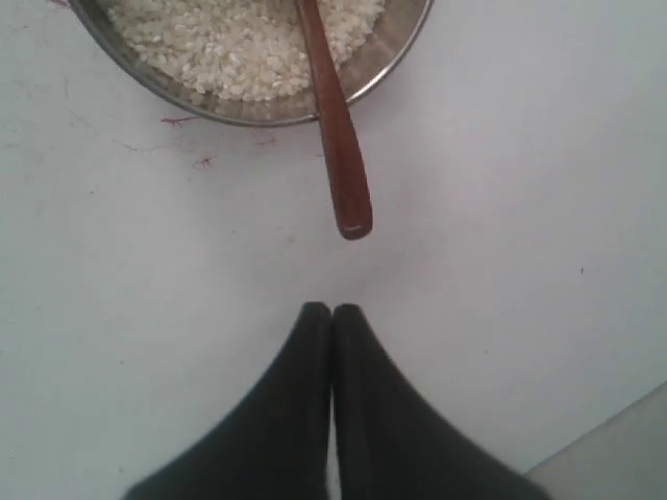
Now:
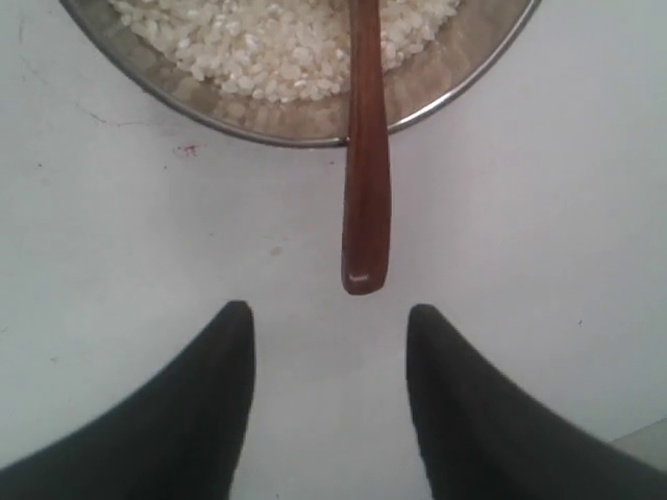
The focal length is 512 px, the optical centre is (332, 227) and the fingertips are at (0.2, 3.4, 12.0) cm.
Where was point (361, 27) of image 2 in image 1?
[309, 27]
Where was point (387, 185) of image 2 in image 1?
[354, 140]
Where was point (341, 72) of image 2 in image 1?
[306, 70]
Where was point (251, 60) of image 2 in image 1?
[237, 72]
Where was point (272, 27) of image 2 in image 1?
[248, 45]
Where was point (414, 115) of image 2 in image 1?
[367, 85]
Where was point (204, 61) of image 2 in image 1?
[203, 79]
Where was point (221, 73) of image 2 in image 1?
[217, 85]
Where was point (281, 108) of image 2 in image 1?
[267, 106]
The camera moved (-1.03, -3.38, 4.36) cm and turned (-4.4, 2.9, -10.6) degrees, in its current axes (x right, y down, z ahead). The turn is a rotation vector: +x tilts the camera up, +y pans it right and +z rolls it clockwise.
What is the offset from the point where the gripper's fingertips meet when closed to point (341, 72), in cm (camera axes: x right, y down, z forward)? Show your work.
Same point in image 1: (306, 70)
Lens distortion: small
With the camera's turn undone = (306, 70) rotated by (4.4, -2.9, 10.6) degrees = (313, 21)
Shift in y = 21 - 72 = -51 px
Pixels from centre = 21 - 227 = -206 px
Depth = (focal length * move down - pixels from centre * move ahead) / shift = (512 * (-3.38) - (-206) * 4.36) / (-51) = (-1730.56 - (-898.16)) / (-51) = -832.4 / (-51) = 16.3 cm
Right of the camera = (x - centre x) * depth / focal length = (341 - 332) * 16.3 / 512 = 0.3 cm
Down from the camera = (y - centre y) * depth / focal length = (72 - 227) * 16.3 / 512 = -4.9 cm
From the fingertips = (right, down, depth) - fingertips = (0.3, -4.9, 16.3) - (0.2, 3.4, 12.0) = (0.1, -8.3, 4.3) cm
Would closing now pinch that exact spot? no
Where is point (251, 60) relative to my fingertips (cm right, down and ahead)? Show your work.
Same point in image 1: (237, 72)
Lens distortion: small
With the camera's turn undone = (237, 72) rotated by (4.4, -2.9, 10.6) degrees = (242, 8)
Shift in y = 8 - 60 = -52 px
Pixels from centre = 8 - 227 = -219 px
Depth = (focal length * move down - pixels from centre * move ahead) / shift = (512 * (-3.38) - (-219) * 4.36) / (-52) = (-1730.56 - (-954.84)) / (-52) = -775.72 / (-52) = 14.9 cm
Right of the camera = (x - centre x) * depth / focal length = (251 - 332) * 14.9 / 512 = -2.4 cm
Down from the camera = (y - centre y) * depth / focal length = (60 - 227) * 14.9 / 512 = -4.9 cm
From the fingertips = (right, down, depth) - fingertips = (-2.4, -4.9, 14.9) - (0.2, 3.4, 12.0) = (-2.6, -8.3, 2.9) cm
Would closing now pinch that exact spot? no
